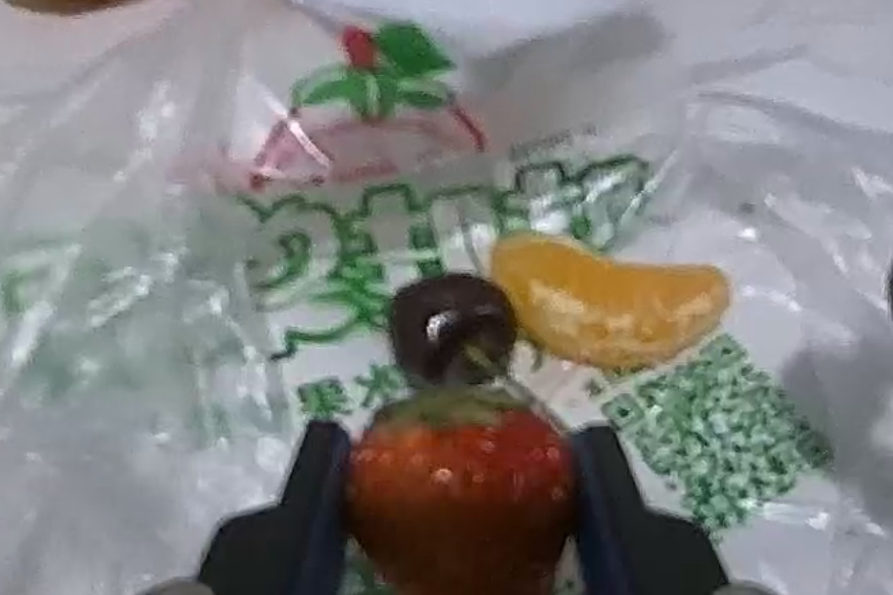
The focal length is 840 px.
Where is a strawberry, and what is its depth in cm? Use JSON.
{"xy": [458, 478], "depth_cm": 10.1}
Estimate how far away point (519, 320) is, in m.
0.185
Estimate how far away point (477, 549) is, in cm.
10.1
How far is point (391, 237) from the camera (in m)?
0.215
